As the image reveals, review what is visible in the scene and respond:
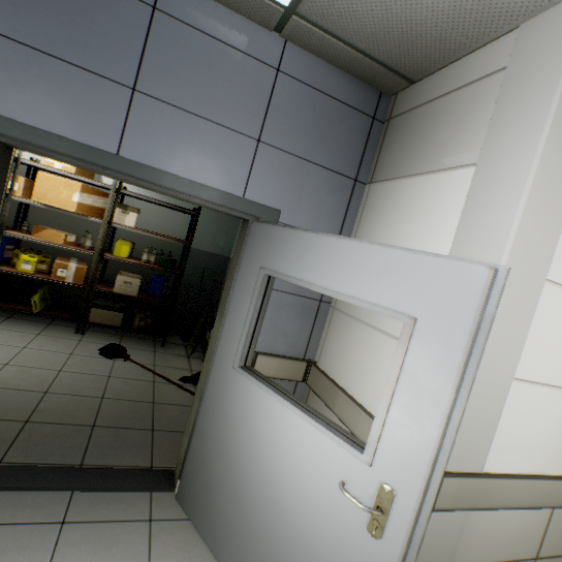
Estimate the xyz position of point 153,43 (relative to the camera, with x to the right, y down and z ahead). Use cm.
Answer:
(-77, -143, 194)

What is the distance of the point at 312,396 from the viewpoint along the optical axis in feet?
8.53

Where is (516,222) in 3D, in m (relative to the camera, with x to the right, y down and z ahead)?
(1.01, -0.25, 1.43)

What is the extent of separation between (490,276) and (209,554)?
2238 mm

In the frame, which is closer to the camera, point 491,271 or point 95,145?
point 491,271

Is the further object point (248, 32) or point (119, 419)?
point (119, 419)

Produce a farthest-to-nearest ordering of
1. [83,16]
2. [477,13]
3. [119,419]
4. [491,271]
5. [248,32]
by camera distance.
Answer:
[119,419]
[248,32]
[83,16]
[477,13]
[491,271]

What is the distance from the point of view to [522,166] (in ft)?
4.78

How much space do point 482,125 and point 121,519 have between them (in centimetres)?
313

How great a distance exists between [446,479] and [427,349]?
634 millimetres

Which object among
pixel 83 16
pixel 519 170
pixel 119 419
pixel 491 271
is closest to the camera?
pixel 491 271

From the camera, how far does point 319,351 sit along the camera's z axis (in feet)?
8.70

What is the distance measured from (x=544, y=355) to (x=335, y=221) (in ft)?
4.93

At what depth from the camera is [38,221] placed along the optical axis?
4.98 meters

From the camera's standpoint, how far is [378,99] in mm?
2511

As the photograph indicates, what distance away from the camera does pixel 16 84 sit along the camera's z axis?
1748 millimetres

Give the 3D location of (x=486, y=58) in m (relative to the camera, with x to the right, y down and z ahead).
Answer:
(1.12, -1.22, 1.80)

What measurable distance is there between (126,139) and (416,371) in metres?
2.03

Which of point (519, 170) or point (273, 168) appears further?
point (273, 168)

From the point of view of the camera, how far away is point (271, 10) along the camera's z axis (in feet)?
6.46

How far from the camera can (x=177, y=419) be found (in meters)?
3.37

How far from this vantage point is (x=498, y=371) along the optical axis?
1538mm

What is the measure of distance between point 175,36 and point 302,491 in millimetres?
2664
